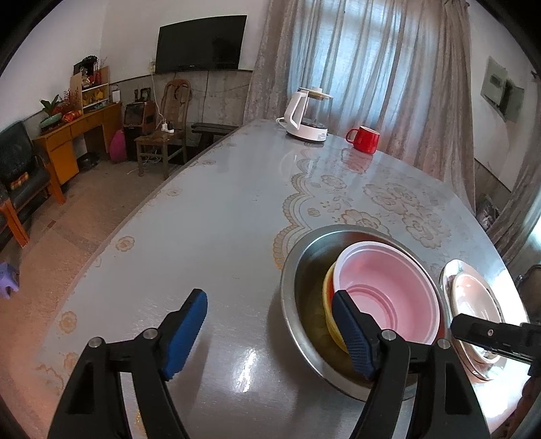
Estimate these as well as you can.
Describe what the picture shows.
A room with a long covered table holding a large metal bowl with smaller bowls inside it, a red mug and a white kettle-like container, with black gripper fingers in the foreground and curtains, a chair and a wall-mounted screen behind.
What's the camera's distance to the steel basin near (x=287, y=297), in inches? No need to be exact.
approx. 5 inches
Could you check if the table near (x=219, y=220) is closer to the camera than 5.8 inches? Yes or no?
no
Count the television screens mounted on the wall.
One
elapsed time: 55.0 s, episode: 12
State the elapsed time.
55.0 s
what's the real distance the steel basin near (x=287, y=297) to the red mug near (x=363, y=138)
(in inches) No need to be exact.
approx. 27 inches
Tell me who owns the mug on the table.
Can't tell from the photo.
